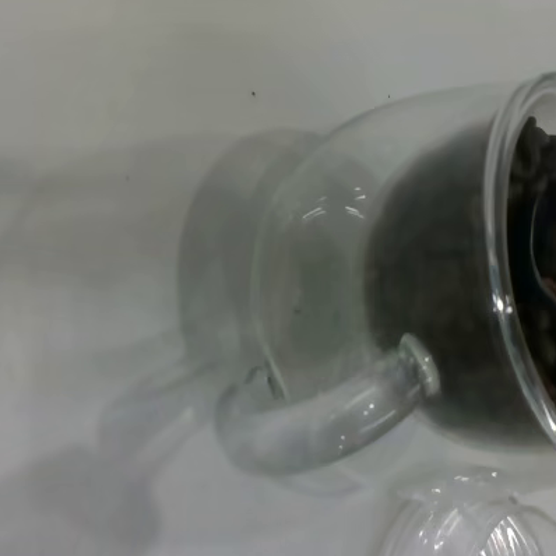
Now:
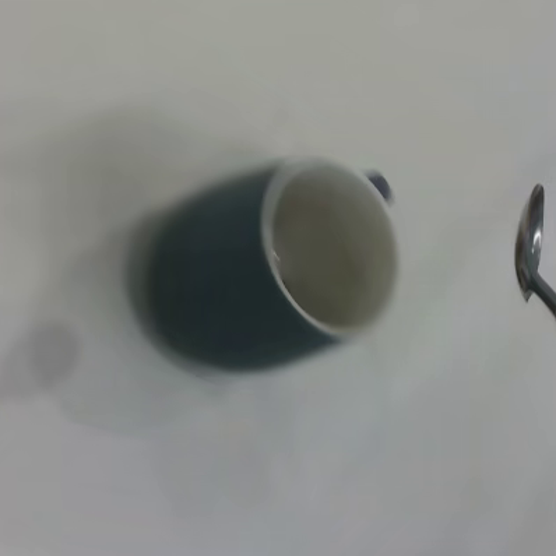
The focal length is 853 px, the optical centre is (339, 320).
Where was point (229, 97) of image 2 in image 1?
out of view
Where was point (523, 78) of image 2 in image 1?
out of view
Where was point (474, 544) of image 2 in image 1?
out of view
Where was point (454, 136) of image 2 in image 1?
out of view
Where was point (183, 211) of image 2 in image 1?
out of view
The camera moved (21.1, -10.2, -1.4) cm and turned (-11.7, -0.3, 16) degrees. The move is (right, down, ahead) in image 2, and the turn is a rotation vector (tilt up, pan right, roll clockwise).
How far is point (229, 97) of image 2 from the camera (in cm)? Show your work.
Same point in image 1: out of view, so can't triangulate
Depth by eye ≈ 46.3 cm
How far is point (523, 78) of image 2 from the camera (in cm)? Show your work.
Same point in image 1: out of view, so can't triangulate
Depth by eye ≈ 68.4 cm
